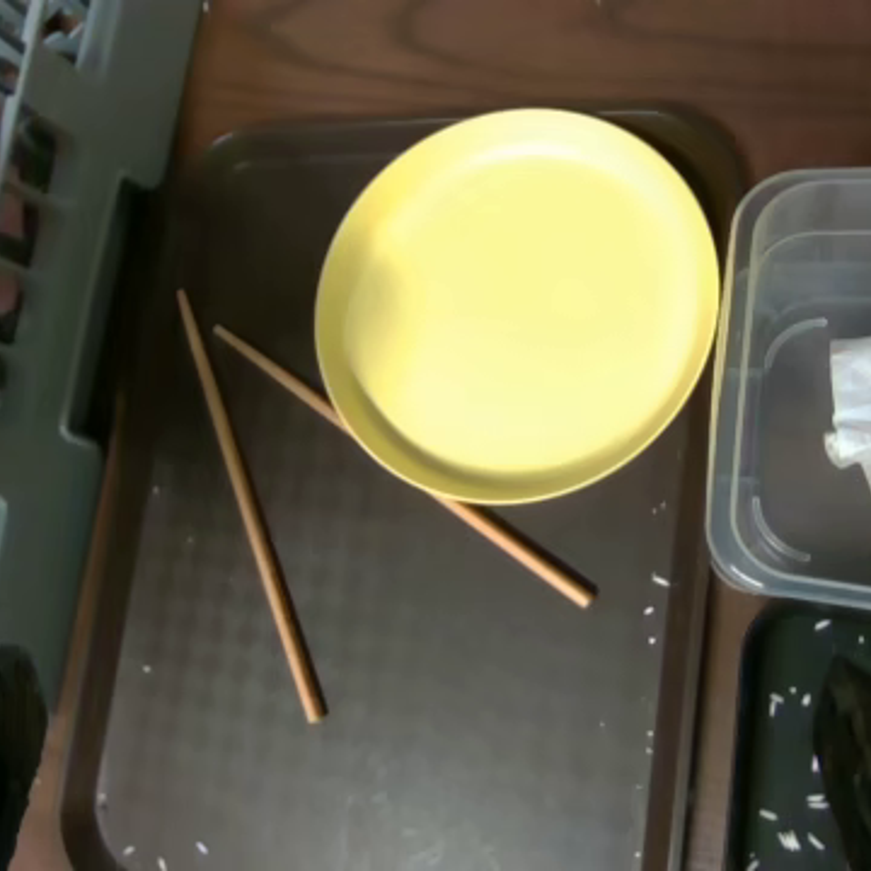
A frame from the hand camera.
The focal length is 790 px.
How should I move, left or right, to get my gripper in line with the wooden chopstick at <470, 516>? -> Pretty sure it's right.
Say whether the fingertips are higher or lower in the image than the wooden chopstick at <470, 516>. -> In the image, the fingertips appear lower than the wooden chopstick at <470, 516>.
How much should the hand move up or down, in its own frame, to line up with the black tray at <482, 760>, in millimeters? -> For the arm to point straight at the black tray at <482, 760>, its up/down shift in the end effector's frame is 202 mm down.
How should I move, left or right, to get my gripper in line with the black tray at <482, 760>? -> Pretty sure it's right.
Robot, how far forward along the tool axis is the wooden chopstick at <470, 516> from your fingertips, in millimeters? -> That'd be 240 mm.
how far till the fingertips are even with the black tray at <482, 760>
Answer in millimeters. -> Around 180 mm forward.
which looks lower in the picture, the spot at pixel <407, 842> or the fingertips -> The spot at pixel <407, 842> is lower in the picture.
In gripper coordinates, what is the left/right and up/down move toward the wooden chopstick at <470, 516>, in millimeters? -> Move the gripper 22 mm right and 113 mm down.
